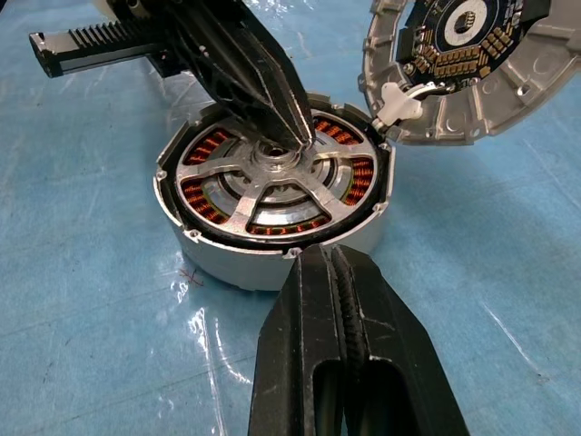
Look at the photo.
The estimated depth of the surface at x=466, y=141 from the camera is 12 cm.
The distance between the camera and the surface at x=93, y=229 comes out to 16 cm.
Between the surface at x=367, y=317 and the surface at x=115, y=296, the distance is 11 cm.
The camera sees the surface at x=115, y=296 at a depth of 14 cm.
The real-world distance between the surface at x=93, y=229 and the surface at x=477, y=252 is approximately 17 cm.
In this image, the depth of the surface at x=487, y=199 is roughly 17 cm.
